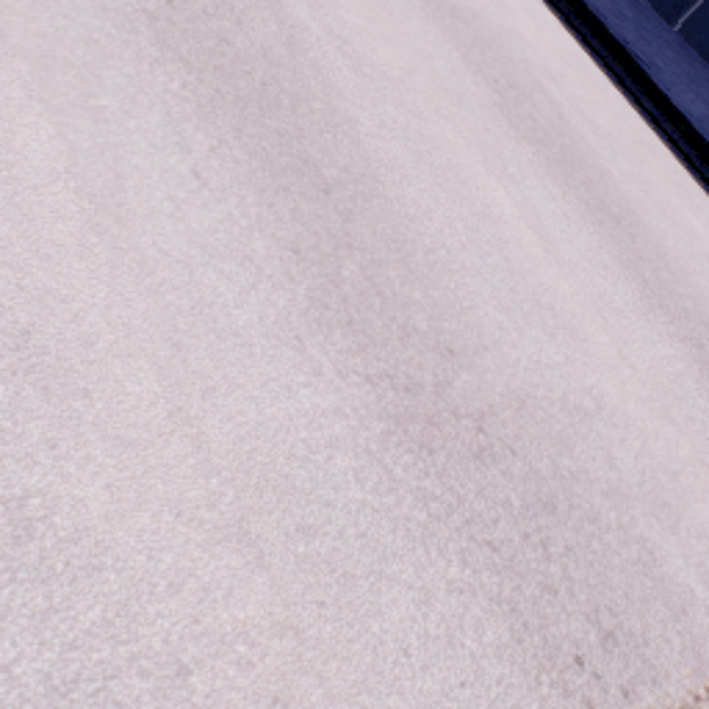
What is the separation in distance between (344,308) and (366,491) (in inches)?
46.3

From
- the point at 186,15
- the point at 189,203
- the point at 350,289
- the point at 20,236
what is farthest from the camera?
the point at 186,15

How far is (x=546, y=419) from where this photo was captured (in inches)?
208

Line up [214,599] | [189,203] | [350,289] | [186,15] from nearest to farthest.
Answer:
[214,599], [189,203], [350,289], [186,15]

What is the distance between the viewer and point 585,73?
36.1ft

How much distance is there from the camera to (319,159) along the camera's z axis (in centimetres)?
576

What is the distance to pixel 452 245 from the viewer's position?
6.03 m

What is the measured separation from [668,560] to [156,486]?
10.1ft

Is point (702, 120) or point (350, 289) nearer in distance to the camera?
point (350, 289)

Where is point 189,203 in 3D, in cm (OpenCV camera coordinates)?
(-82, -80, 472)

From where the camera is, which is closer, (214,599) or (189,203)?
(214,599)

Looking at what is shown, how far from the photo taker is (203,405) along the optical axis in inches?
154

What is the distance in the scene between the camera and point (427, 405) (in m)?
4.74

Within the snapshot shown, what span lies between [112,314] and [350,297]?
144 cm

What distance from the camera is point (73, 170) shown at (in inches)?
173

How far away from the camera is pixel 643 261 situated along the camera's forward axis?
25.9ft

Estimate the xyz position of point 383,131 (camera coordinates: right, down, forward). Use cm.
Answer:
(24, -169, 655)

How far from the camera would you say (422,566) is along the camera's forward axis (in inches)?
157

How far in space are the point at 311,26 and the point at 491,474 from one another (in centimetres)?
417

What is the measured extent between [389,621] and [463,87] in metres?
5.76

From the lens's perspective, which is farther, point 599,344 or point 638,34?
point 638,34

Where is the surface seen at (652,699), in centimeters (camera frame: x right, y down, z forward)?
(145, 165, 425)

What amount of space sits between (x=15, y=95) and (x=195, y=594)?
8.72ft
